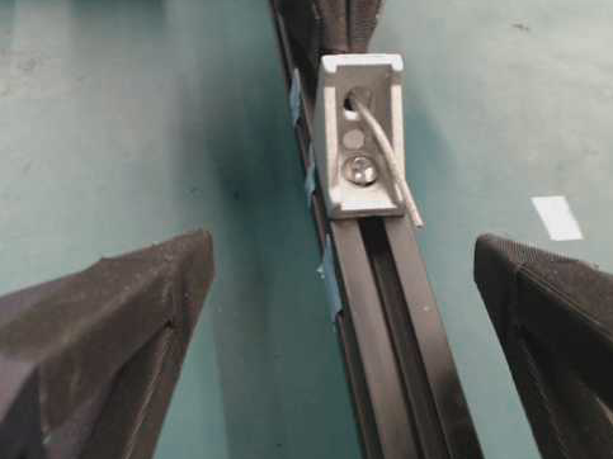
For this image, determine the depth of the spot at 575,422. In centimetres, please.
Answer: 12.9 cm
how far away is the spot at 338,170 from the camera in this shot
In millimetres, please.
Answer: 192 mm
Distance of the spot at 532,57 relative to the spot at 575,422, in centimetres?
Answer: 19.5 cm
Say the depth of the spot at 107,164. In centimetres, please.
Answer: 24.5 cm
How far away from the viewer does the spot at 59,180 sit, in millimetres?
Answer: 240 mm
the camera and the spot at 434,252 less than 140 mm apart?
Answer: no
